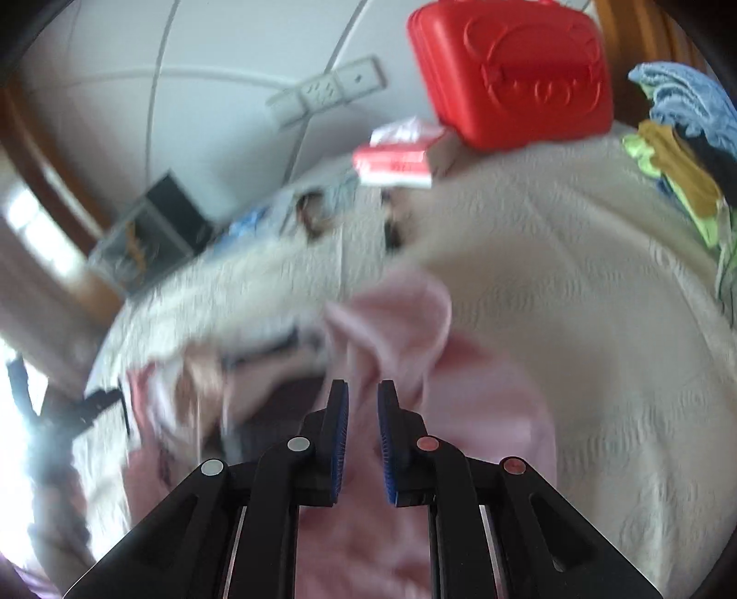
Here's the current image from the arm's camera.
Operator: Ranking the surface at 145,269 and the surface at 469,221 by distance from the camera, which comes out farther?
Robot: The surface at 145,269 is the farther one.
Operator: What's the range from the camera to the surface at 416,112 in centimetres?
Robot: 50.7 cm, roughly.
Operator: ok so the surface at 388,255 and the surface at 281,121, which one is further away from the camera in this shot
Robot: The surface at 281,121 is further away.
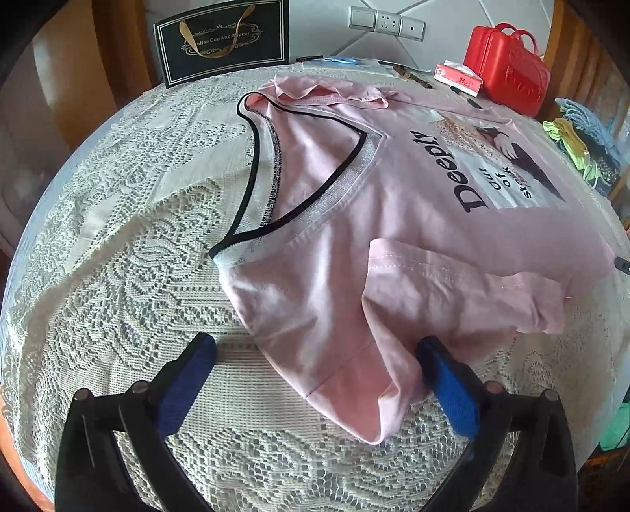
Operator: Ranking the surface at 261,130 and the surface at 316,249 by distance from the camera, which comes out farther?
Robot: The surface at 261,130 is the farther one.
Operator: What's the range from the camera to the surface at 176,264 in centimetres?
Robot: 14.0 cm, roughly.
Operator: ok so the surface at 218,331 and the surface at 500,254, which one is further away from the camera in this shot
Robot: The surface at 500,254 is further away.
